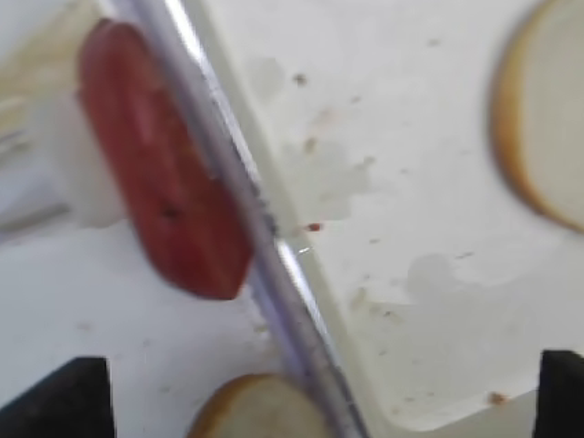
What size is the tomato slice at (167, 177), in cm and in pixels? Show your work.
Real size ≈ 8.5 cm
Edge pixels: (100, 22), (220, 298)
Apparent size = √((220 − 100)² + (298 − 22)²) = 301 px
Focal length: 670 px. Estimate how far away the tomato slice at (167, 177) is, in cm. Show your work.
Depth = focal length × real size / apparent size = 670 × 8.5 / 301 = 18.9 cm
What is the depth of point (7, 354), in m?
0.251
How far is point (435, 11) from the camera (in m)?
0.240
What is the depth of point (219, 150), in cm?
22.5
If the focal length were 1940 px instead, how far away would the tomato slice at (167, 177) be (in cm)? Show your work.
Depth = focal length × real size / apparent size = 1940 × 8.5 / 301 = 54.8 cm
